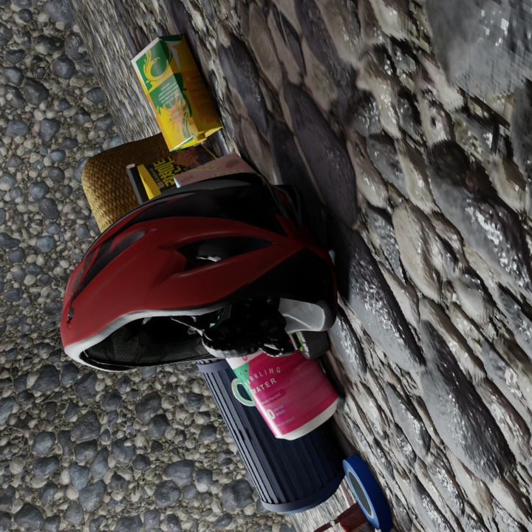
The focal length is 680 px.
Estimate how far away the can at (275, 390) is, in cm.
78.9
